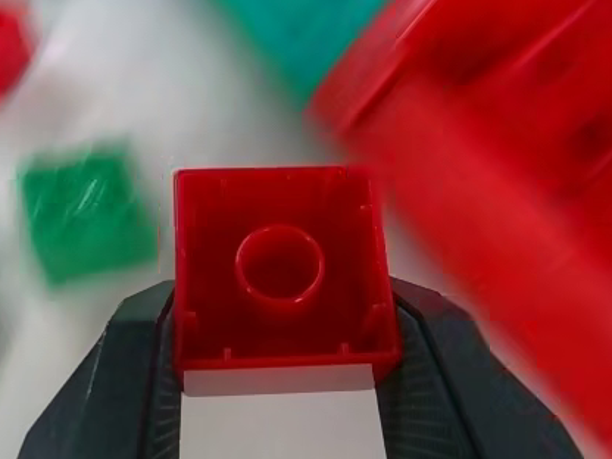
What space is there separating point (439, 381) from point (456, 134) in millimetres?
102

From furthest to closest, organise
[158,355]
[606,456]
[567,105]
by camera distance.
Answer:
[567,105] → [606,456] → [158,355]

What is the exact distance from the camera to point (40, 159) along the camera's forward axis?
18.6 cm

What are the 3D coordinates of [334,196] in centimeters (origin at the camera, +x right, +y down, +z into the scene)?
(0.4, -0.5, 9.1)

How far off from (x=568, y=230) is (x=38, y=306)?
0.138 metres

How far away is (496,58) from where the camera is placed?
0.188 metres

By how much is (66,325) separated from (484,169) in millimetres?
117

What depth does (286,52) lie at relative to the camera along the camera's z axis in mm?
190

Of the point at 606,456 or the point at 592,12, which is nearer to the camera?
the point at 606,456

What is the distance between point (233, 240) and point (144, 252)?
0.263 ft

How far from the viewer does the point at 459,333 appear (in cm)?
7.6

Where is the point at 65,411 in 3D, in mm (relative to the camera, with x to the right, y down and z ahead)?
(-27, 20, 62)

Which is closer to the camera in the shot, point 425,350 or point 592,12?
point 425,350

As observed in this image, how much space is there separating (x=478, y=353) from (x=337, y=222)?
0.031 m

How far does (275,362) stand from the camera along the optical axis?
77mm

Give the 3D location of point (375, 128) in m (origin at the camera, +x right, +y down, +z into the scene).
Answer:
(0.019, -0.029, 0.170)

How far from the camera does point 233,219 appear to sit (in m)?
0.091

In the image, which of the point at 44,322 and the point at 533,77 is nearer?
the point at 44,322

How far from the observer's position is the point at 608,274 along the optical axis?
0.454 ft

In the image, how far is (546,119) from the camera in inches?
7.18

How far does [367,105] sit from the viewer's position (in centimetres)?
16.8

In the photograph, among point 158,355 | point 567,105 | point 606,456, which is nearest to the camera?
point 158,355
